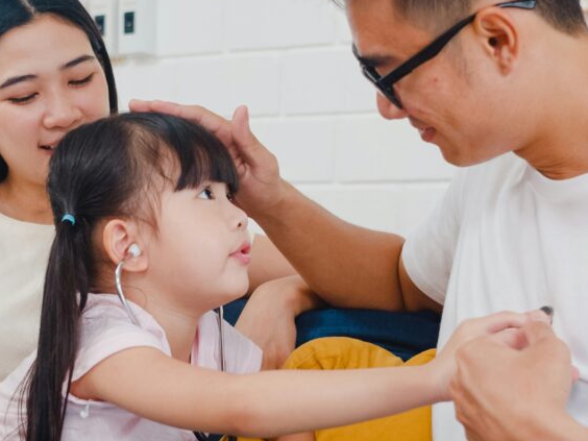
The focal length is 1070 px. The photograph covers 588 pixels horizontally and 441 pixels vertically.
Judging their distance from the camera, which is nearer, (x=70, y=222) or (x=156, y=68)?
(x=70, y=222)

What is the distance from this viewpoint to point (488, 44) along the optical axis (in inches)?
51.9

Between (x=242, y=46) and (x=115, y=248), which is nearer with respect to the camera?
(x=115, y=248)

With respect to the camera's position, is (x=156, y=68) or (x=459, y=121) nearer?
(x=459, y=121)

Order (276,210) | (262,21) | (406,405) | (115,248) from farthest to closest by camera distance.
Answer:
(262,21) → (276,210) → (115,248) → (406,405)

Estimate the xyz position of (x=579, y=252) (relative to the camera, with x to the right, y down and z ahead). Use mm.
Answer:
(356, 40, 1358)

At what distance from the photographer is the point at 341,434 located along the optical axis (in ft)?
5.44

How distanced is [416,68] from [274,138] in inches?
50.6

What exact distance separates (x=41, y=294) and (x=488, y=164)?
742mm

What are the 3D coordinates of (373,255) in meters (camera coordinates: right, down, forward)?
(0.13, 0.06, 1.83)

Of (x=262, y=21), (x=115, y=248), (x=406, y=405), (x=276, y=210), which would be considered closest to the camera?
(x=406, y=405)

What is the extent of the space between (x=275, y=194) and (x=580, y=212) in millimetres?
523

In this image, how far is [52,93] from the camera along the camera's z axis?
5.69ft

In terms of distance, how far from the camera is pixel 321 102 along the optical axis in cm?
254

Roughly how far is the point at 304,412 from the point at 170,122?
0.49 metres

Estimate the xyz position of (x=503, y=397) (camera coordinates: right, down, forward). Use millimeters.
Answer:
(220, 186, 1144)

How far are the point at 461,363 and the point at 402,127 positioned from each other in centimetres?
134

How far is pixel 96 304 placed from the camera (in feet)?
4.77

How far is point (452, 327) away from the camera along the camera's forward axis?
1.54 metres

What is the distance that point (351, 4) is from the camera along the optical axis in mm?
1359

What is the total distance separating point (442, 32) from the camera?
1.31m

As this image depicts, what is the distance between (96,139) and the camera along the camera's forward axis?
4.92 feet

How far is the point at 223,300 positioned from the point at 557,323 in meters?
0.45
